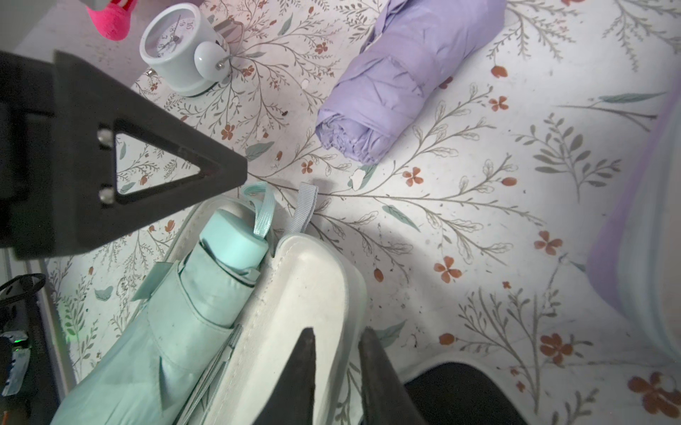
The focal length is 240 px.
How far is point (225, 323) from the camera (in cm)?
15.0
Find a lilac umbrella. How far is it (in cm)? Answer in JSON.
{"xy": [426, 34], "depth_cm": 15.2}
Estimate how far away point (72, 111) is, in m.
0.084
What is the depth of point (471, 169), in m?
0.160
